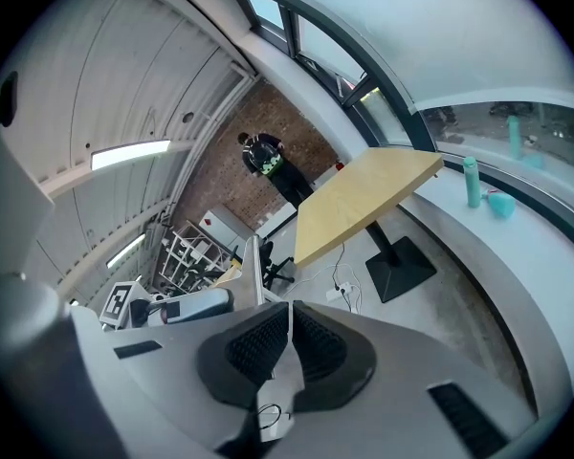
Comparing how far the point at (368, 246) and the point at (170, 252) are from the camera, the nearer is the point at (368, 246).
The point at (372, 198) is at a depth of 43cm.
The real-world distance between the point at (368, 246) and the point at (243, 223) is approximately 303cm.
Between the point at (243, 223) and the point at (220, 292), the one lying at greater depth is the point at (243, 223).
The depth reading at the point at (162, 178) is 265cm.
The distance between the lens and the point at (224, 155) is 279cm.
